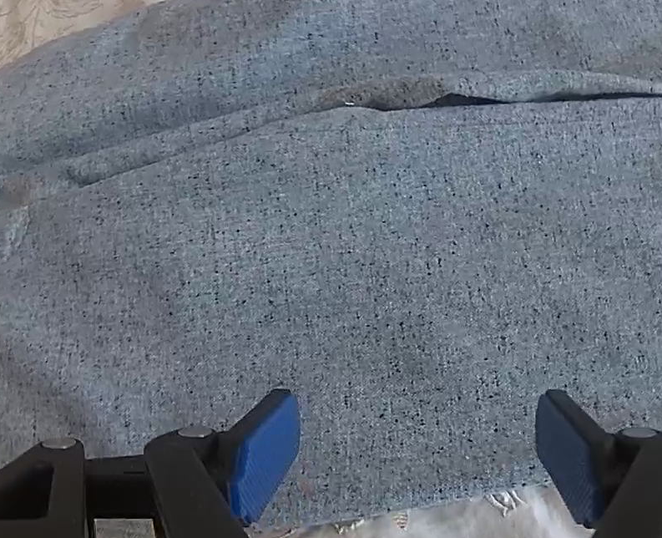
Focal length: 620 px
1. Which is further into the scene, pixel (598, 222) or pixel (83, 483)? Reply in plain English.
From the camera's viewpoint, the farther of pixel (598, 222) and pixel (83, 483) is pixel (598, 222).
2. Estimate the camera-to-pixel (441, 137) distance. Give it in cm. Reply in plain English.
The z-distance from the camera to pixel (441, 137) is 30.5 centimeters.
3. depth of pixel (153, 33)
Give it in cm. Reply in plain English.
From the lens, pixel (153, 33) is about 37.6 centimeters away.
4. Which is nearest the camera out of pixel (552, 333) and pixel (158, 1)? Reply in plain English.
Measured from the camera, the closer of pixel (552, 333) and pixel (158, 1) is pixel (552, 333).
